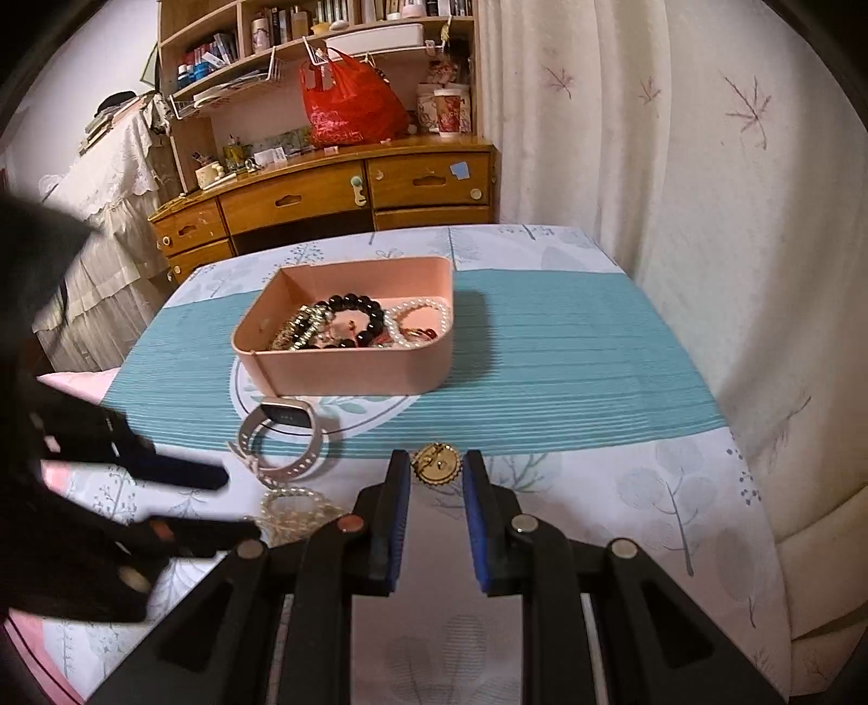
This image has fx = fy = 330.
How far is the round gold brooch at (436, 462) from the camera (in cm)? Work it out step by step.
Actual span ≈ 1.8 cm
Endpoints: (436, 442), (436, 486)
Span in the image = 486 - 442 = 44 px
Depth = focal length × actual span / span in the image = 330 × 1.8 / 44 = 13.5 cm
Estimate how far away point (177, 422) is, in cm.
23.0
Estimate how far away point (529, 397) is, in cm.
23.1
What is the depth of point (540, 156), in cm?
47.1
